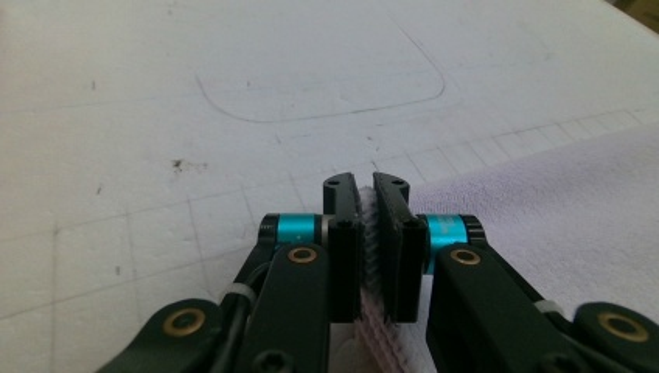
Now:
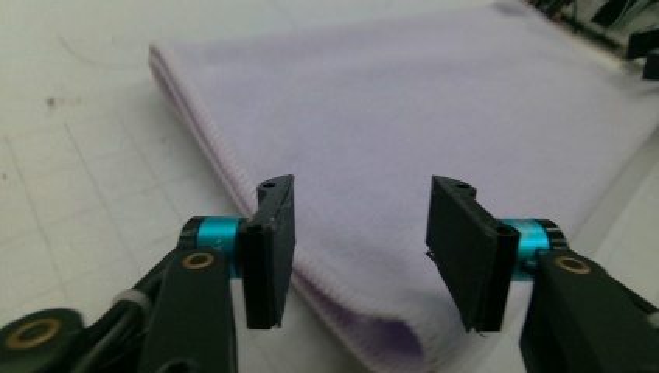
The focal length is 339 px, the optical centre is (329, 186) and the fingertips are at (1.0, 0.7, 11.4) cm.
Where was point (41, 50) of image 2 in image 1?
[176, 93]
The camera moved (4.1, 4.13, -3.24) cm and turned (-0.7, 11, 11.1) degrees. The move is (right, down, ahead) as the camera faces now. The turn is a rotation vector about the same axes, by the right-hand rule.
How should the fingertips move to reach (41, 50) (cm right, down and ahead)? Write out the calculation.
In image 1: (176, 93)
Lens distortion: small
Without the rotation = (176, 93) rotated by (0.7, -11, -11.1) degrees = (70, 119)
Disparity in y = 119 - 50 = 69 px
Pixels from centre = 119 - 186 = -67 px
Depth = (focal length × move down - pixels from centre × move ahead) / disparity = (339 × 4.13 - (-67) × (-3.24)) / 69 = (1400.07 - 217.08) / 69 = 1182.99 / 69 = 17.1 cm
Right of the camera ≈ -14.7 cm
Down from the camera ≈ -6.9 cm
From the fingertips = (right, down, depth) - fingertips = (-14.7, -6.9, 17.1) - (1.0, 0.7, 11.4) = (-15.7, -7.6, 5.7) cm
If I closed now, would that point be between the fingertips? no
